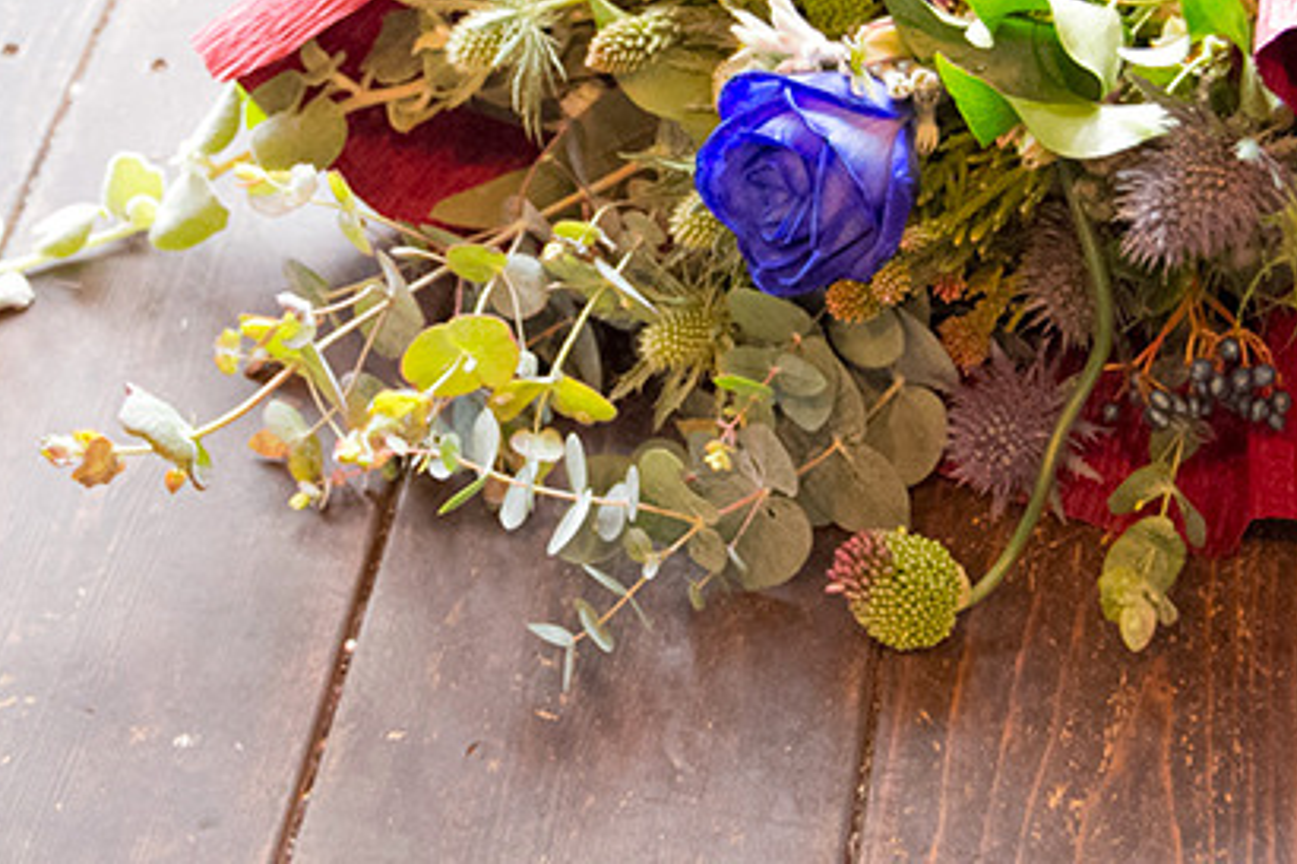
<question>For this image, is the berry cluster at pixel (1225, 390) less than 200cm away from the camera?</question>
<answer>yes</answer>
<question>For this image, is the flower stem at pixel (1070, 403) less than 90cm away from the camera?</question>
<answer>yes</answer>
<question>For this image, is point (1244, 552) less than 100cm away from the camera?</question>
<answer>yes</answer>
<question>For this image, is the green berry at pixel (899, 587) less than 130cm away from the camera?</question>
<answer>yes</answer>
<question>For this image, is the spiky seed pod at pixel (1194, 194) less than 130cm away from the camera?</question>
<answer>yes</answer>
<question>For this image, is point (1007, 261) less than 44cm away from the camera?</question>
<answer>no</answer>
